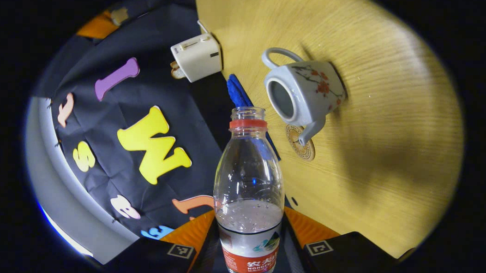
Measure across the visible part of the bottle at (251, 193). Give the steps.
Physical size ≈ 4.9 cm
Endpoints: (213, 193), (284, 193)
Size in pixels = 284 - 213 = 71 px
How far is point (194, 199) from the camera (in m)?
0.66
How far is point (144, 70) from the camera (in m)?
0.46
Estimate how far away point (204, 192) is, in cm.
64.7
